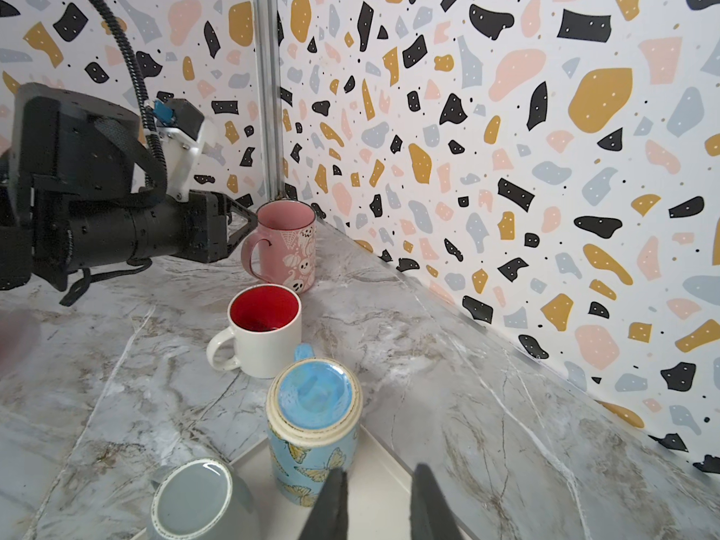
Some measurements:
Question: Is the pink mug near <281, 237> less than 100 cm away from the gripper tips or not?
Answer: Yep.

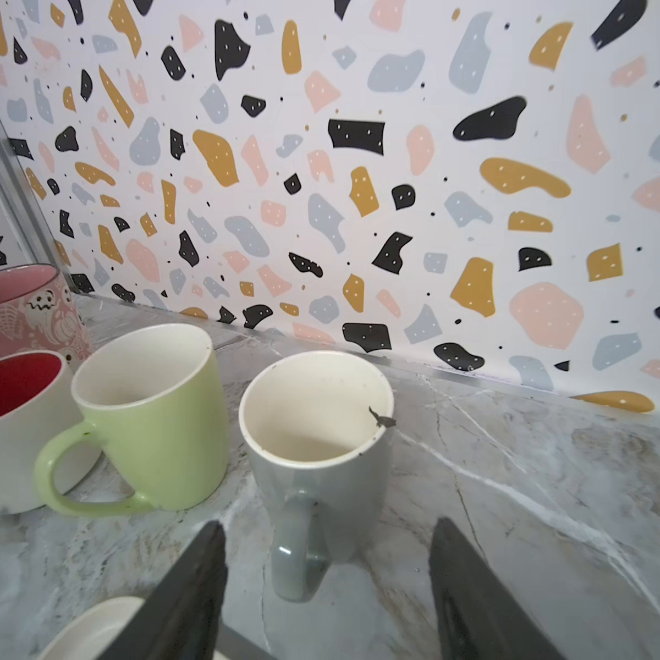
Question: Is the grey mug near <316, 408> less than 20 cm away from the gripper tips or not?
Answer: Yep.

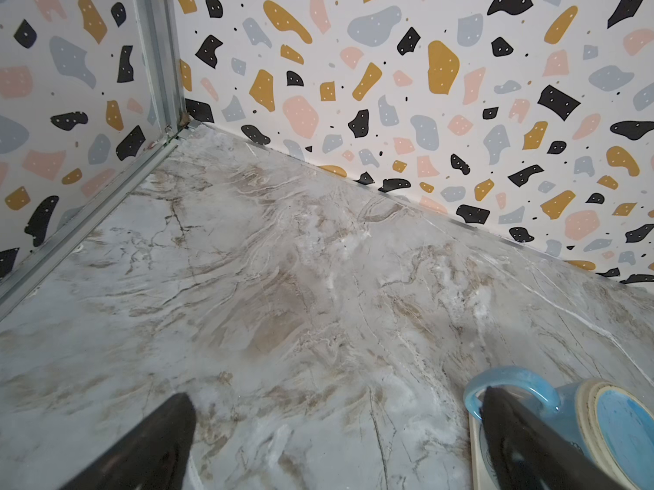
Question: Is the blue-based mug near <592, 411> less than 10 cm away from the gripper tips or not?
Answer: Nope.

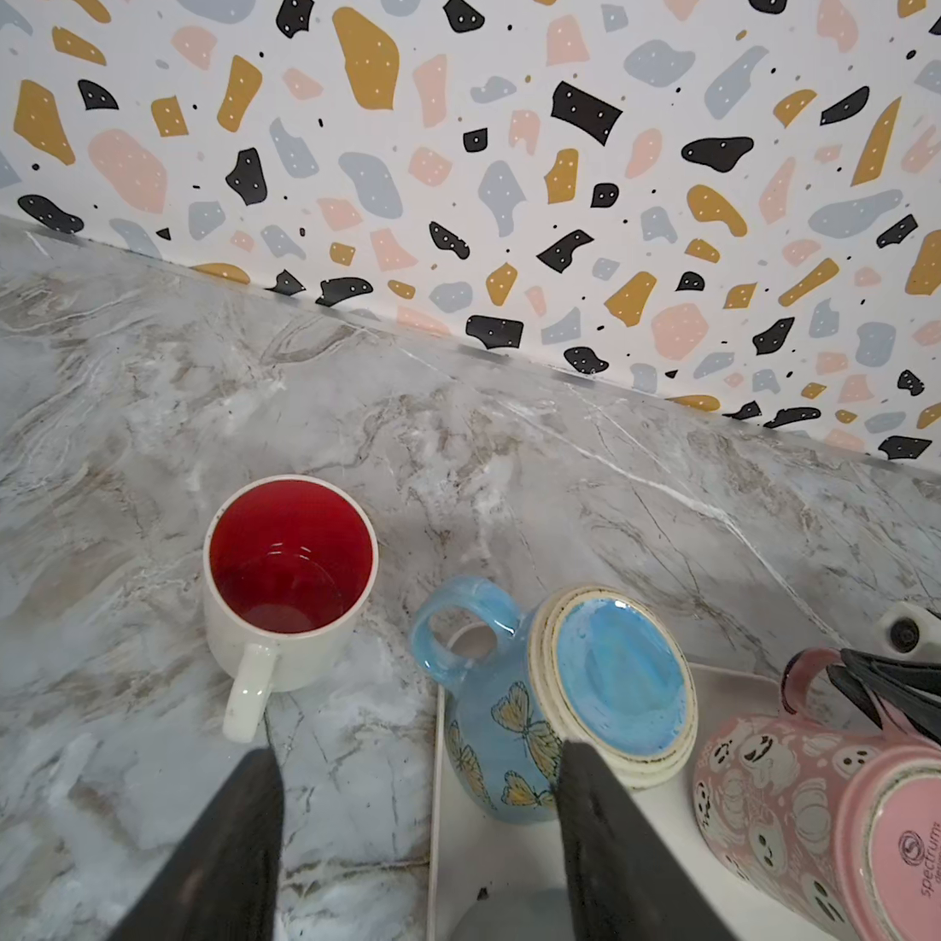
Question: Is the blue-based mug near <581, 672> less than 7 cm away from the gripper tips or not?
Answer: Nope.

